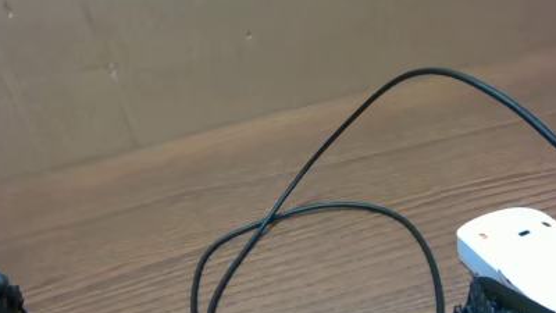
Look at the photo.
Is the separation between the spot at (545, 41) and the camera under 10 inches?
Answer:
No.
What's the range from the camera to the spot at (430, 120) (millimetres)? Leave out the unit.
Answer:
525
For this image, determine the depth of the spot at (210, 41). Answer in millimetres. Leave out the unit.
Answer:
590
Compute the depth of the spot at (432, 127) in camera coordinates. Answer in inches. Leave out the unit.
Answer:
20
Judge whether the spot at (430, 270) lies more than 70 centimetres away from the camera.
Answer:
No.
